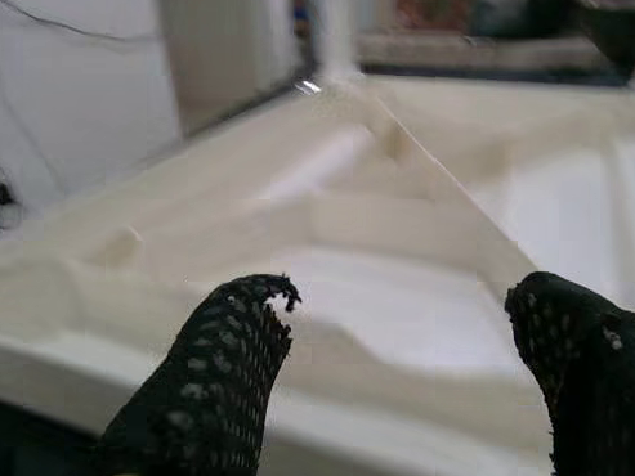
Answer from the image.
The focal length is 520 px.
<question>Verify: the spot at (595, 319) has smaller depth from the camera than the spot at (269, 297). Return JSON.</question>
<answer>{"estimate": true}</answer>
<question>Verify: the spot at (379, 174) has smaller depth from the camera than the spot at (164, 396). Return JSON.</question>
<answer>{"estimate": false}</answer>
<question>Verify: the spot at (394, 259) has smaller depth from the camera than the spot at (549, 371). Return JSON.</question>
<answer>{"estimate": false}</answer>
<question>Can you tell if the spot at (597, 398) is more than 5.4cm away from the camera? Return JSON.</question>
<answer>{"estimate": true}</answer>
